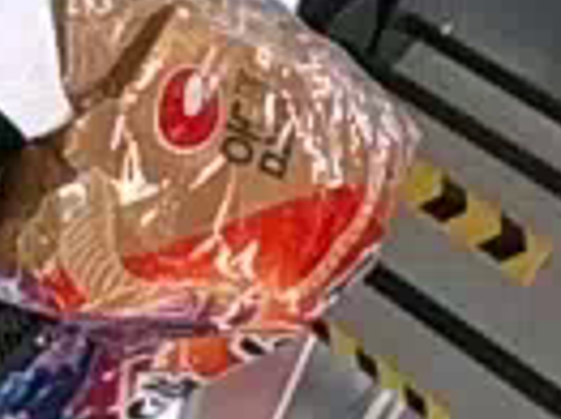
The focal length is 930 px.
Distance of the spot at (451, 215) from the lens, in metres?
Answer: about 2.455 metres
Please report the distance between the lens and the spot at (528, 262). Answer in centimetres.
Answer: about 237.1 centimetres
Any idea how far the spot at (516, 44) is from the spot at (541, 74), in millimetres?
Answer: about 932 millimetres
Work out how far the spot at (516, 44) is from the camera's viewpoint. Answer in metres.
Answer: about 4.204 metres
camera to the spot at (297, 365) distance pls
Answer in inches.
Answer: about 171.3 inches
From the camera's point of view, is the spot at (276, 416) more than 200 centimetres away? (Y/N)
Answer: Y
